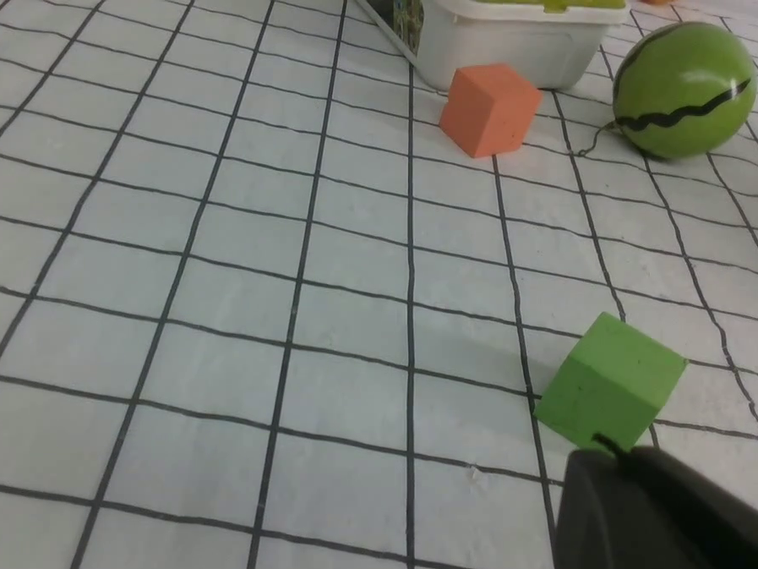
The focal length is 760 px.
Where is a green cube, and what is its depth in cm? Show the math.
Position in the image: (609, 385)
Edges: (574, 444), (645, 334)
Apparent size = √((645 − 574)² + (444 − 334)²) = 131 px
Physical size ≈ 4.8 cm
Distance from the camera = focal length × physical size / apparent size = 760 × 4.8 / 131 = 27.8 cm
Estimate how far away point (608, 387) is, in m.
0.26
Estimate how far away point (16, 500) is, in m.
0.22
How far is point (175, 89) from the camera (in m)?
0.41
